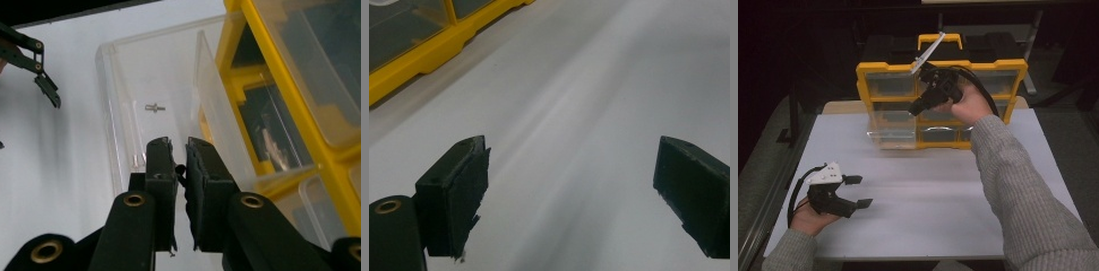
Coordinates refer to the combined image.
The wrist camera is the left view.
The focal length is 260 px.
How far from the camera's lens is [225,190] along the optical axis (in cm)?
7.7

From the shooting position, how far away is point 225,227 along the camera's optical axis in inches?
3.08

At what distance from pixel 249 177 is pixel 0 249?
32.4 centimetres

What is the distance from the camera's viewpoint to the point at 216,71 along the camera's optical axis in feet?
0.598

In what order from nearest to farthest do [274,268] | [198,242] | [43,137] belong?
1. [274,268]
2. [198,242]
3. [43,137]

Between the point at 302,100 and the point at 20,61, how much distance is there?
0.864 feet

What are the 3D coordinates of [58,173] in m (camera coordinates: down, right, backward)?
(0.052, -0.169, -0.344)

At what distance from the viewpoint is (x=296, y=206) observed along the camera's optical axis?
0.593ft

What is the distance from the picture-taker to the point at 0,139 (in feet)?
1.176

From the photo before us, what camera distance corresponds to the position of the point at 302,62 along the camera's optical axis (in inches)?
6.08

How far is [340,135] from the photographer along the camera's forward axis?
0.130 m

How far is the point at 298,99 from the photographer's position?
15.1 cm

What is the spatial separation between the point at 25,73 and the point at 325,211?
1.467 feet

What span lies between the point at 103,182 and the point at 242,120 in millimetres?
201

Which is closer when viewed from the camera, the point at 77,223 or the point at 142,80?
the point at 142,80

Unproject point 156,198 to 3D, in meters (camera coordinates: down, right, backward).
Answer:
(0.019, -0.007, -0.076)

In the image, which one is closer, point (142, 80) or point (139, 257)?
point (139, 257)
